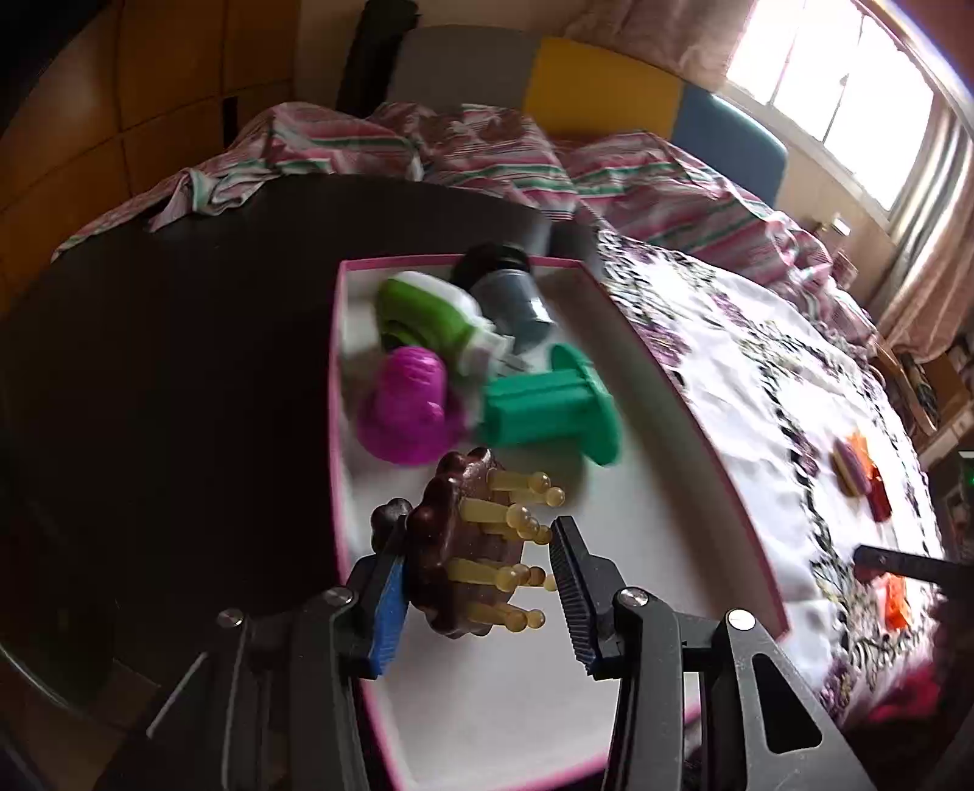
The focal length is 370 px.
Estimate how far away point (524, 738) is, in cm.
11.2
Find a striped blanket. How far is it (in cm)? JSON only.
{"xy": [487, 159], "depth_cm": 53.8}
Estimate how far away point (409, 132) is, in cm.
60.3
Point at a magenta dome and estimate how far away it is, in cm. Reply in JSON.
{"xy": [408, 405], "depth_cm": 16.6}
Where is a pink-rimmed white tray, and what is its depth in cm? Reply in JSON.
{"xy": [700, 439], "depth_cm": 18.8}
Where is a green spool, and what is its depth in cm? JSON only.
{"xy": [548, 411], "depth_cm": 17.7}
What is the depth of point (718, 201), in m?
0.503
